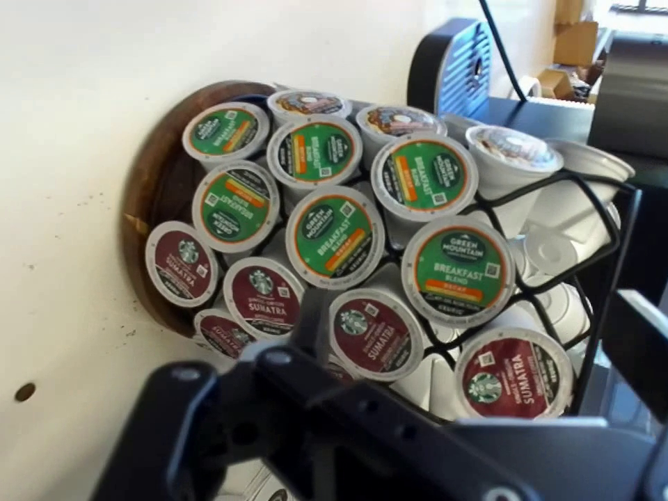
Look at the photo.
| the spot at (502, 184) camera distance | 239 mm |
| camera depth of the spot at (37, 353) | 294 mm |
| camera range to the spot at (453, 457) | 75 mm |
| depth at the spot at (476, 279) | 220 mm |
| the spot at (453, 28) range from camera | 610 mm |
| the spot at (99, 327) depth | 324 mm |
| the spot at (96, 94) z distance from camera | 282 mm |
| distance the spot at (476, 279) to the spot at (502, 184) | 51 mm |
